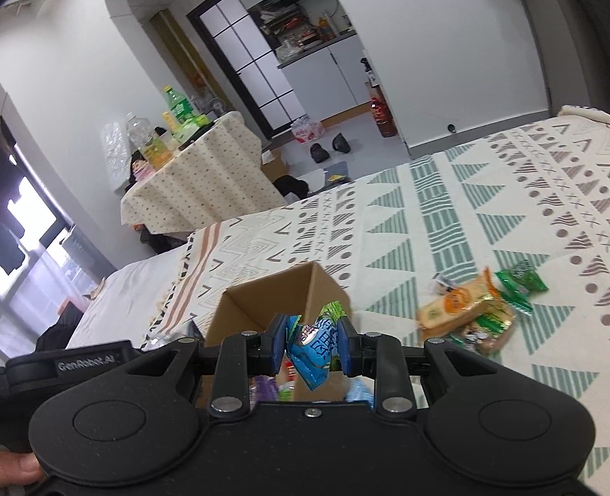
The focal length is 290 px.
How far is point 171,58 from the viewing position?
254.8 centimetres

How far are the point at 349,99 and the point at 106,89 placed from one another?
2.027 m

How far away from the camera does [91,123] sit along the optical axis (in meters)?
1.333

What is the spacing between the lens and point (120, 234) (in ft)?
4.951

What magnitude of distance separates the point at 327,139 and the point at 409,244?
211.1 centimetres

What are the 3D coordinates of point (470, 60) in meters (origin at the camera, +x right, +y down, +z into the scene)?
(0.815, -0.939, 1.043)

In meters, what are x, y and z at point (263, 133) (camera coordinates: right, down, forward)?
(-0.503, -1.384, 3.313)

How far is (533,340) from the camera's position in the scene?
21.1cm

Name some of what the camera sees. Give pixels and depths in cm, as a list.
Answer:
- small blue snack packet (312,350): 12.1 cm

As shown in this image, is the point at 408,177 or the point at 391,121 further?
the point at 391,121

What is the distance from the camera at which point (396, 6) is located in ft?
3.140

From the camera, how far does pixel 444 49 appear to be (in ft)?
3.451

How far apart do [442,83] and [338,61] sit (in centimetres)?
132.2

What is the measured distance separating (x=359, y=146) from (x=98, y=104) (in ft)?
5.948

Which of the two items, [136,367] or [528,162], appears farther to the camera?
[528,162]

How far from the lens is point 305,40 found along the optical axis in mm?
2215

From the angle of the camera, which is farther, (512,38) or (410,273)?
(512,38)

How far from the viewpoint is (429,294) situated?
0.331m
